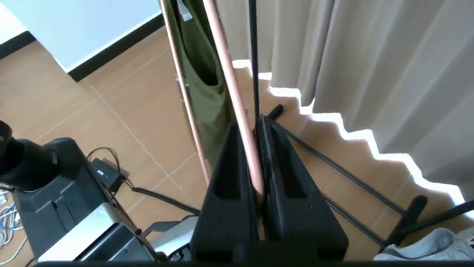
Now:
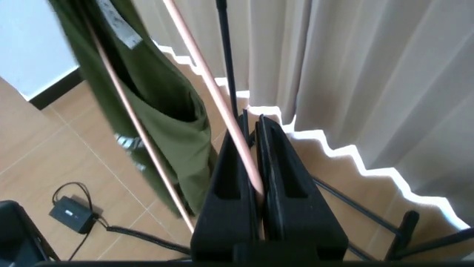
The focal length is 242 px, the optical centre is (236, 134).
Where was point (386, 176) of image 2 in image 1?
[398, 161]
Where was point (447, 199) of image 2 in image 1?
[459, 187]
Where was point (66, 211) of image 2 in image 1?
[98, 170]
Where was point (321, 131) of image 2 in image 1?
[339, 114]
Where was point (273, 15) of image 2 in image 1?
out of view
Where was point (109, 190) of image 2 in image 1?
[136, 157]
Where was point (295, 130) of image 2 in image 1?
[314, 112]
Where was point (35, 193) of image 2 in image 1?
hidden
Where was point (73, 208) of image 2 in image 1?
[104, 169]
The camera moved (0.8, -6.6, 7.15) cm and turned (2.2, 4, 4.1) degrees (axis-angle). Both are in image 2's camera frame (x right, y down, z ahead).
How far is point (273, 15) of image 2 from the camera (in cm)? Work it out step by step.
Match in image 1: out of view, so can't triangulate
Estimated depth ~ 69.0 cm
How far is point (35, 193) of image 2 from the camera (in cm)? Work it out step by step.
Match in image 1: hidden, so can't triangulate
Estimated depth ~ 123.7 cm
